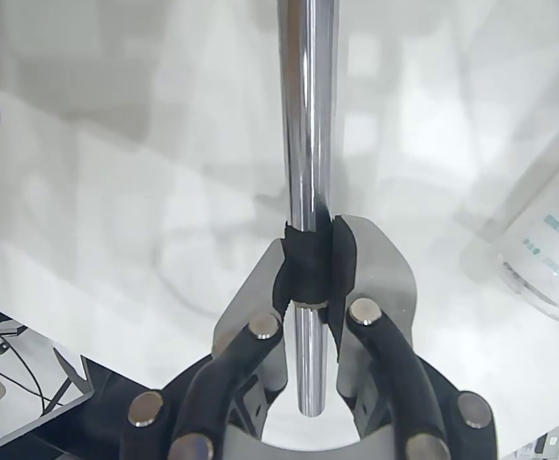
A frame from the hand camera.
Operator: what's the real distance the point at (243,254) to the rod at (302,76)
Robot: 0.111m
Operator: Along the viewing direction, how far away is the point at (67,25)?
Robot: 0.145m
Operator: Give the depth of the rod at (302,76) relative to the camera.
Robot: 0.082m
Operator: how much farther is the point at (333,407) compared to the point at (373,115)
Robot: 0.100m
